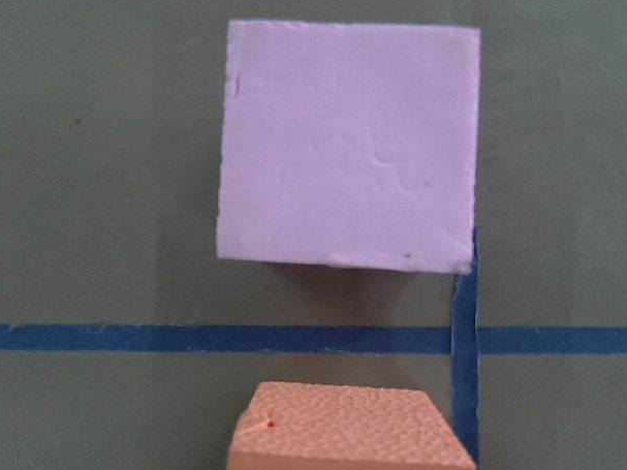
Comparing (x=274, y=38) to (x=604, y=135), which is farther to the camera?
(x=604, y=135)

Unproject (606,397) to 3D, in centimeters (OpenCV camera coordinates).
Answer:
(10.6, 5.9, 17.3)

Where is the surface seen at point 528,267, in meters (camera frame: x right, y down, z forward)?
(0.078, 0.012, 0.175)

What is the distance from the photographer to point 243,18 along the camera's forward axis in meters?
0.182

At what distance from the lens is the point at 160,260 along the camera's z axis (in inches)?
7.06

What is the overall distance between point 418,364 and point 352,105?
101 mm

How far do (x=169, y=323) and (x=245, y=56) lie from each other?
104mm

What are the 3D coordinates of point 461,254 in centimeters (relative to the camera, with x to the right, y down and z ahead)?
(3.6, 0.5, 11.8)

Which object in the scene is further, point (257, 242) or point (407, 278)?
point (407, 278)

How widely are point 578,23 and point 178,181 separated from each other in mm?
160

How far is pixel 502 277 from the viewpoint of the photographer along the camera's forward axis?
176 millimetres

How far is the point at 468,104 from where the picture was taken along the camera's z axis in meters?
0.120

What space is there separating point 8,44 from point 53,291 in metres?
0.098

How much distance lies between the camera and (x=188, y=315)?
0.178m

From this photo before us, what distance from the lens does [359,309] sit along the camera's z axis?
176 mm

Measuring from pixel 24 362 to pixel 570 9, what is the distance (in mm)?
243

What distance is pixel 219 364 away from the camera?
0.177 meters

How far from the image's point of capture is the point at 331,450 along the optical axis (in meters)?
0.120

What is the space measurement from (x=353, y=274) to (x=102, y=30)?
13.4 centimetres

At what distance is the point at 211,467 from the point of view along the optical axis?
176 millimetres

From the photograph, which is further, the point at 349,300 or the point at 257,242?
the point at 349,300
